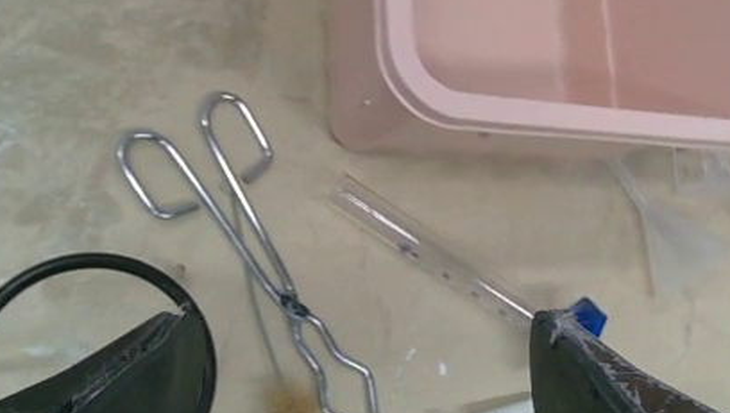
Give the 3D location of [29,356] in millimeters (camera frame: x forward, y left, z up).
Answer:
(364, 155, -70)

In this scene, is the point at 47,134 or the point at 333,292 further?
the point at 333,292

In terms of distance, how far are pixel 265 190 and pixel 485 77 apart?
0.16 metres

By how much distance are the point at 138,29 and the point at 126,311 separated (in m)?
0.15

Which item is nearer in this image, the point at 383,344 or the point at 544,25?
the point at 383,344

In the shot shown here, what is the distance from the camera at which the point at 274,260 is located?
413 mm

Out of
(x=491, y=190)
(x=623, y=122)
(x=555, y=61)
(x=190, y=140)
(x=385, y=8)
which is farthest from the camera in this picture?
(x=555, y=61)

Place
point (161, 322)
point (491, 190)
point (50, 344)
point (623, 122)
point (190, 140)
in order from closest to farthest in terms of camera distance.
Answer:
point (161, 322) → point (623, 122) → point (50, 344) → point (190, 140) → point (491, 190)

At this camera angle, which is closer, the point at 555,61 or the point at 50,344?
the point at 50,344

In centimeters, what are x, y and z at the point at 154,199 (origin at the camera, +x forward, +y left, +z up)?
(39.8, 10.7, 0.4)

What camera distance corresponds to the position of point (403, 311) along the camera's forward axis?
17.16 inches

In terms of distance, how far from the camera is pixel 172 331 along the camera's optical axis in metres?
0.13

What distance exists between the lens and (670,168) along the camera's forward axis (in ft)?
1.74

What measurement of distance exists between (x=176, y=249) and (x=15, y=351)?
87 millimetres

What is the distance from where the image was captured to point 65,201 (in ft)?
1.25

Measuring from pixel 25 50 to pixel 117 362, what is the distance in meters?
0.32

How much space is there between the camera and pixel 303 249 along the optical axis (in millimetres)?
421

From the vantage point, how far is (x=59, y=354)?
0.37 m

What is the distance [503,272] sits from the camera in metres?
0.46

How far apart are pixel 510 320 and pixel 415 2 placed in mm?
203

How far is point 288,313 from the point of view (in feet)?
1.34

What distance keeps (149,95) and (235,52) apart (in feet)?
0.18

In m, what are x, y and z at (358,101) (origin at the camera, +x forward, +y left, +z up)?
(0.357, 0.002, 0.049)
